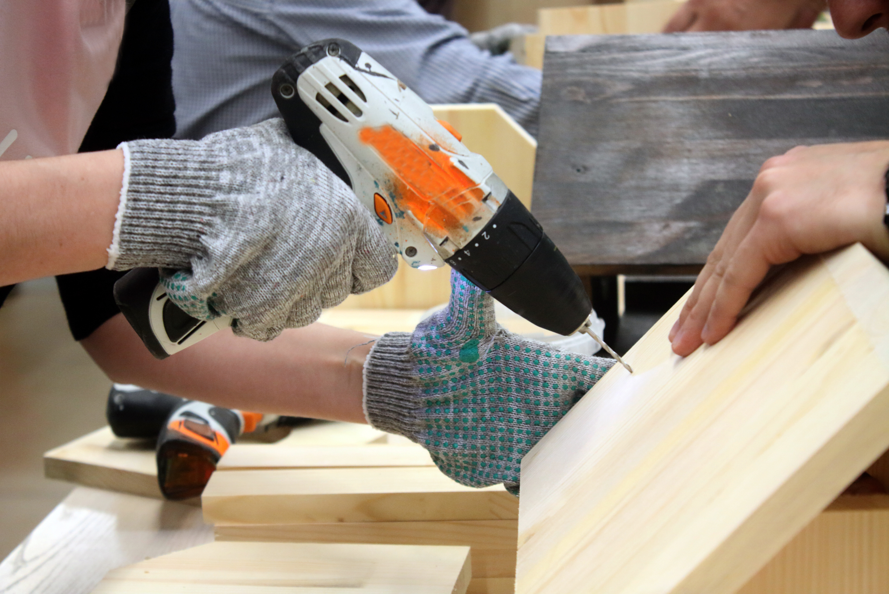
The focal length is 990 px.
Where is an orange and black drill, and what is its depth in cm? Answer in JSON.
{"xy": [182, 434], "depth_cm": 73.3}
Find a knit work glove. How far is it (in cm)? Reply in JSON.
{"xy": [247, 228], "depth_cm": 45.5}
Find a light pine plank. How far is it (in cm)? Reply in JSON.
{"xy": [142, 467], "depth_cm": 77.6}
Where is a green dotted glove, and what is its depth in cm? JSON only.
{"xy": [473, 388], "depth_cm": 54.7}
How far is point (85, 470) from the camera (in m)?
0.790
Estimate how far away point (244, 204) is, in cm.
45.8
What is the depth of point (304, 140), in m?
0.500
